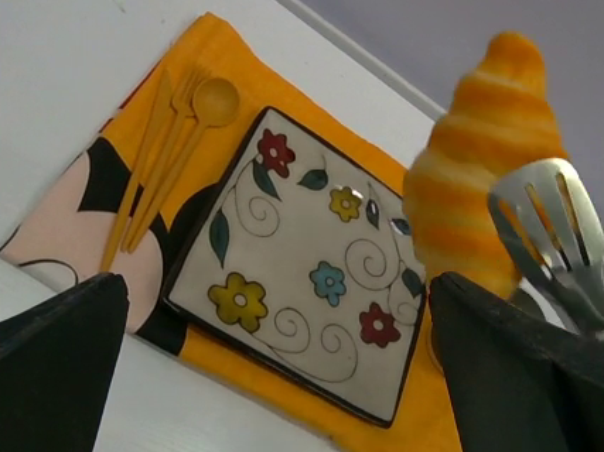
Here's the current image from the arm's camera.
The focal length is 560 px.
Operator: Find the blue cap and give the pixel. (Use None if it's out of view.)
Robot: None
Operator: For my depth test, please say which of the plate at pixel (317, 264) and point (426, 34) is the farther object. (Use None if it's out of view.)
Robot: Point (426, 34)
